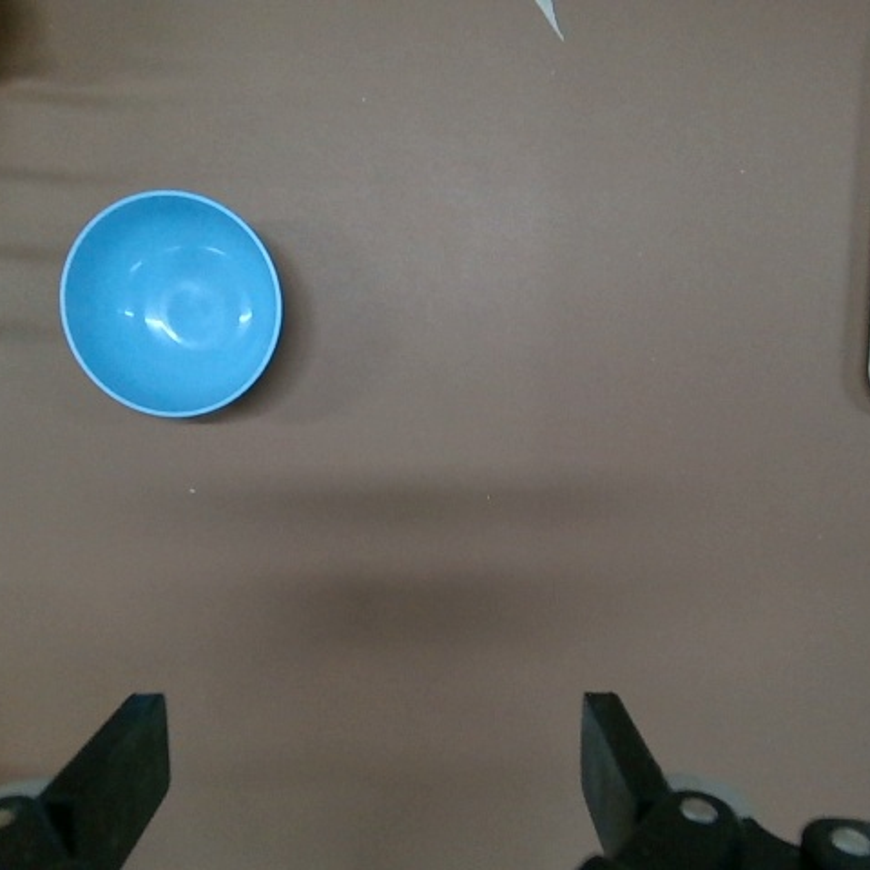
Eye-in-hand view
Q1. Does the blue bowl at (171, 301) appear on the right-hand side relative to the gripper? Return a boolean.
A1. False

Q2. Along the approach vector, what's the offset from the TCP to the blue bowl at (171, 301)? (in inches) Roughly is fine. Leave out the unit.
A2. 12

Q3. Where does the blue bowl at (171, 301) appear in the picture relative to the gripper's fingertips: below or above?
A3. Above

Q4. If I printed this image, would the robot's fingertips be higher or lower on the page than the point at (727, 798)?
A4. Higher

